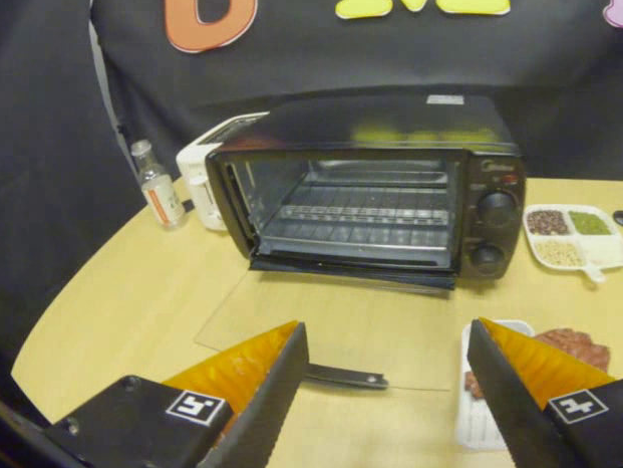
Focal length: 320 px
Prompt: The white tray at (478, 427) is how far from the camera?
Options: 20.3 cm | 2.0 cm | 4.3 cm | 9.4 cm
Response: 20.3 cm

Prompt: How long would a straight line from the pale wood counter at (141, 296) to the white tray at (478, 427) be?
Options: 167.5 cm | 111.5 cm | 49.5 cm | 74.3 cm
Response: 49.5 cm

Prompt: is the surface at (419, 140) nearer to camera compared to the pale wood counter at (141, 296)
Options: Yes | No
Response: Yes

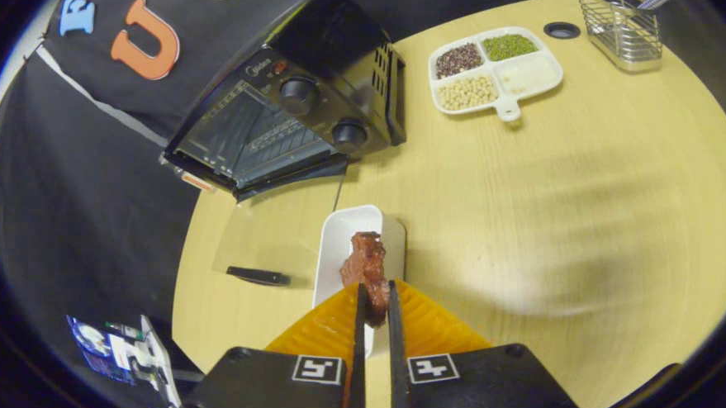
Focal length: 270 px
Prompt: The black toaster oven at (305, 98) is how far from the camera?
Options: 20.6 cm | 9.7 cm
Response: 20.6 cm

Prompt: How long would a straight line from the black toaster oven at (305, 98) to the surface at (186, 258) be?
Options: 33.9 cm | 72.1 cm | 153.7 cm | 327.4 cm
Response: 72.1 cm

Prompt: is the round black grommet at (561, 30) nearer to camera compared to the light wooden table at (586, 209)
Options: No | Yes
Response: No

